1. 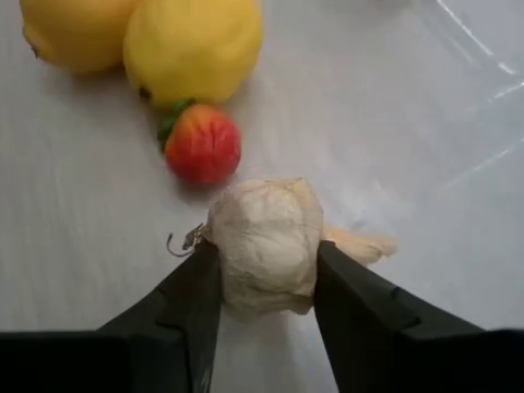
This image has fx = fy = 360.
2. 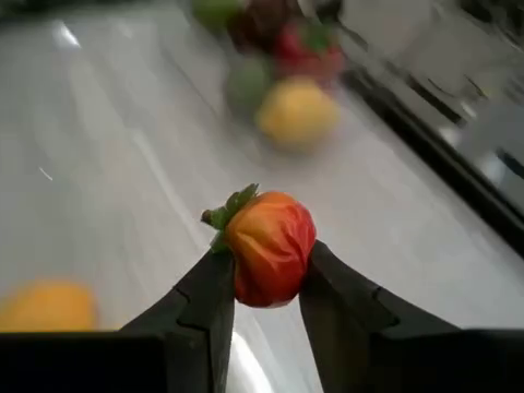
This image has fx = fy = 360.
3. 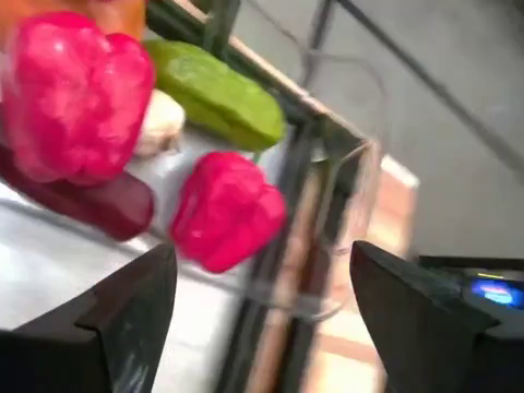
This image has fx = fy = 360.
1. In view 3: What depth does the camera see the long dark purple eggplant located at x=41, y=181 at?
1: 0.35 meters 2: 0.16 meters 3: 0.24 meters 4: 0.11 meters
2
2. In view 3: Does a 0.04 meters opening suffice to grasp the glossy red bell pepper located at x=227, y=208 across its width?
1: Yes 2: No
2
